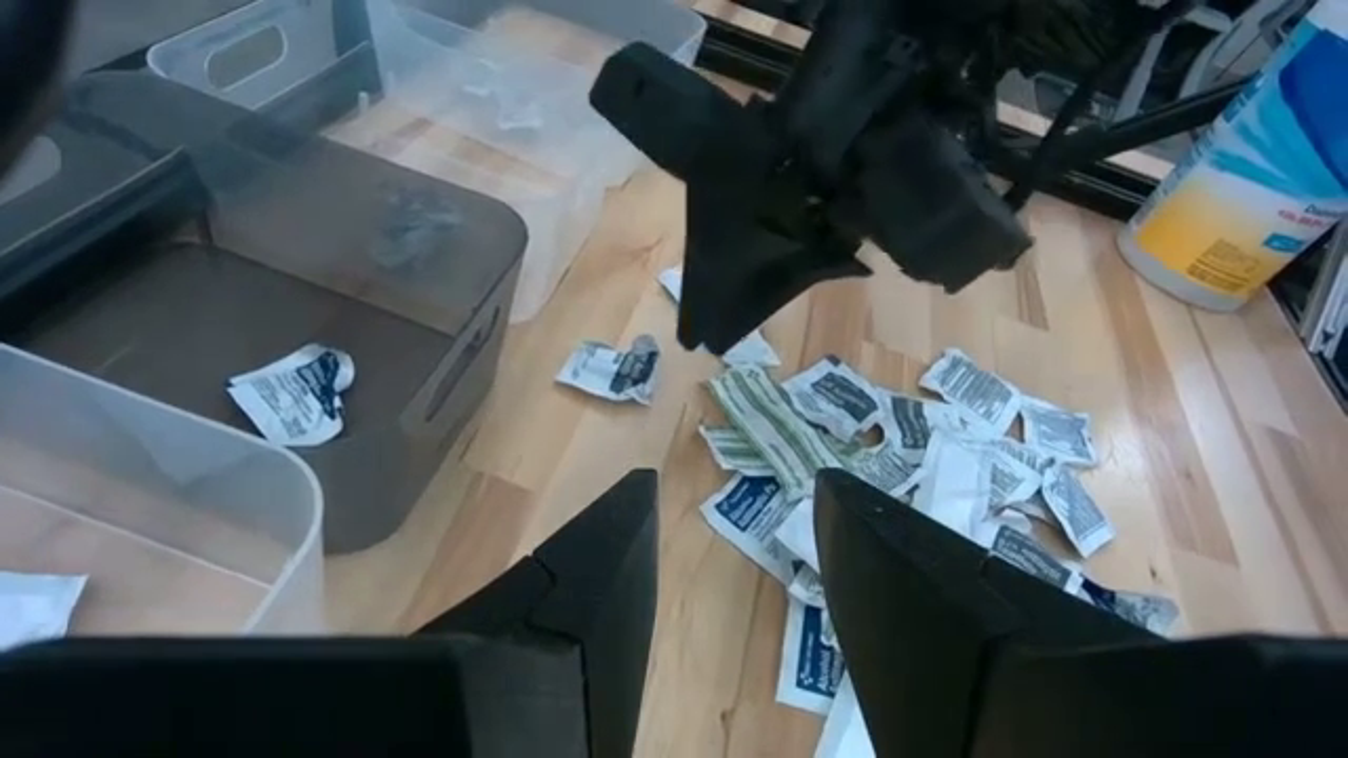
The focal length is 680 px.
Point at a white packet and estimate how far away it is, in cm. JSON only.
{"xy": [287, 392], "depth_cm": 27.8}
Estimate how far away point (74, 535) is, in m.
0.239
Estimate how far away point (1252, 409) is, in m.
0.473
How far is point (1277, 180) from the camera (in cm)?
47.3
